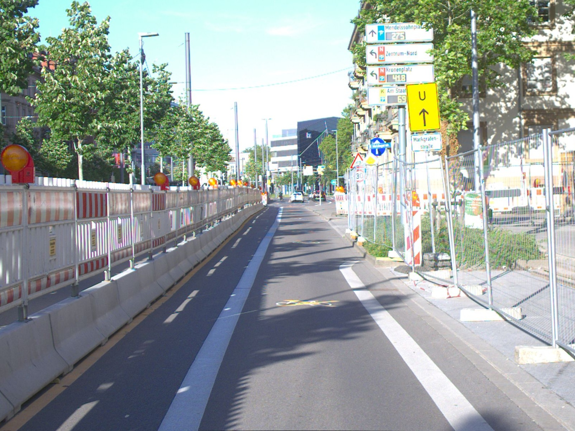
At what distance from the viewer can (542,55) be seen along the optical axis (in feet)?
170

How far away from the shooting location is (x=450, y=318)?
51.0 feet

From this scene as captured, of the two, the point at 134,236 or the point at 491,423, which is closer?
the point at 491,423

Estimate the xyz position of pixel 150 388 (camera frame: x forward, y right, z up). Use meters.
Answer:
(9.78, -1.08, -1.37)

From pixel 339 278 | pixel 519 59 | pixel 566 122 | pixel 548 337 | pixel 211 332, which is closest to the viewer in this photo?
pixel 548 337

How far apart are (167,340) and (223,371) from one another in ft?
7.84

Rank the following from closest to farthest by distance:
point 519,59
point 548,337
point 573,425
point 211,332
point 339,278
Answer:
1. point 573,425
2. point 548,337
3. point 211,332
4. point 339,278
5. point 519,59

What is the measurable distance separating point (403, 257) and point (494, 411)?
1580 cm

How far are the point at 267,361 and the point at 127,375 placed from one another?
1.43 meters

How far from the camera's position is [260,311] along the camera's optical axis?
16.5 m

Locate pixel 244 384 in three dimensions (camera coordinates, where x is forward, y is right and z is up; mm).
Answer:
(10142, -358, -1379)

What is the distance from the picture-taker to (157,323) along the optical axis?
14.9 meters

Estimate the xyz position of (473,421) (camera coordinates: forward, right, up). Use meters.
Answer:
(8.49, 1.28, -1.41)

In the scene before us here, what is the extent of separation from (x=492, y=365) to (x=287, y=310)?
19.1 ft

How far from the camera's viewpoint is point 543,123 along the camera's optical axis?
58.5 meters

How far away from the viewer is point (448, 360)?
37.9 feet

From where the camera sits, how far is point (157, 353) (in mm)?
11978

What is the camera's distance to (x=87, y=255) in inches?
465

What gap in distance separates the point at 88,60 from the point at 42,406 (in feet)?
71.3

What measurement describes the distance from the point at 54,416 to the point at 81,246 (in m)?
3.05

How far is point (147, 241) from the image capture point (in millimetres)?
16662

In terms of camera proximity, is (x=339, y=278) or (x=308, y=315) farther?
(x=339, y=278)

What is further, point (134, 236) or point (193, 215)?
point (193, 215)
